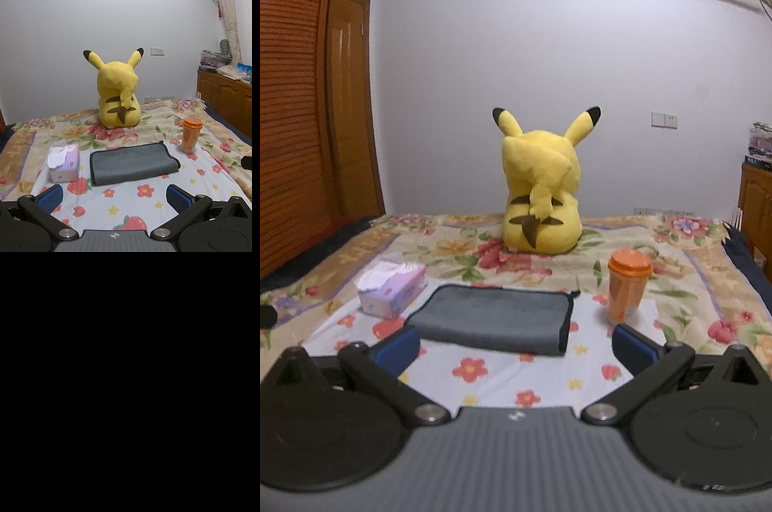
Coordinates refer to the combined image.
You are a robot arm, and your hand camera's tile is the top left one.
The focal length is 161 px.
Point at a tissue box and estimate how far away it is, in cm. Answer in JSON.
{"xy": [65, 164], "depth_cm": 50.1}
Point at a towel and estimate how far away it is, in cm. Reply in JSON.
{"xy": [133, 164], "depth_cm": 56.1}
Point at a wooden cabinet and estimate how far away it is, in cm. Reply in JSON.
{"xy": [248, 107], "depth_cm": 108.3}
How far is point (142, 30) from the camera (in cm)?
143.2
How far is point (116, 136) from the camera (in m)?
0.812
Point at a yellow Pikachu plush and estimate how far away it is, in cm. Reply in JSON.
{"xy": [118, 94], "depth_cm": 80.5}
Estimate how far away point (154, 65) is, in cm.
168.6
